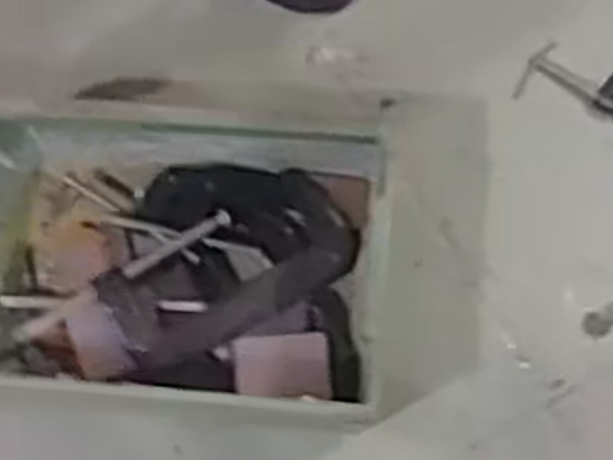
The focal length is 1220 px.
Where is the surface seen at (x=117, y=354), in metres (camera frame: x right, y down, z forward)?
(-0.216, 0.143, 1.378)

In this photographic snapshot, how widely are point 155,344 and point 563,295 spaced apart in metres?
0.475

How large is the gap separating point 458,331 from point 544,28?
14.87 inches

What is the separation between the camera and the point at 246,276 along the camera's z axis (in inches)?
56.06

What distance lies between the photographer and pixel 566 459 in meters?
1.427

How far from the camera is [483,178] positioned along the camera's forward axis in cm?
148.4

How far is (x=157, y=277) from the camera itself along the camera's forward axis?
4.576ft

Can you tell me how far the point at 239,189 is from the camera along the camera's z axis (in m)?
1.441

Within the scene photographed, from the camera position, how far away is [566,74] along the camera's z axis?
4.890 feet

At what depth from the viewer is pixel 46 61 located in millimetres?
1487

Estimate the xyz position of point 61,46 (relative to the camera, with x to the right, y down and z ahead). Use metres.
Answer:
(-0.302, -0.228, 1.485)

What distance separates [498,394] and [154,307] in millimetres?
410

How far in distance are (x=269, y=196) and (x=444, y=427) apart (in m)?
0.337

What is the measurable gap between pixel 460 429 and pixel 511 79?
42.0cm

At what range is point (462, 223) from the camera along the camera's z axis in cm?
148.2

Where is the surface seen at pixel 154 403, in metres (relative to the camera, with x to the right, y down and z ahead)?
(-0.176, 0.201, 1.396)

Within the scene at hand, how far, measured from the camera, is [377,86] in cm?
150.6

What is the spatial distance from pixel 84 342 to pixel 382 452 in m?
0.370
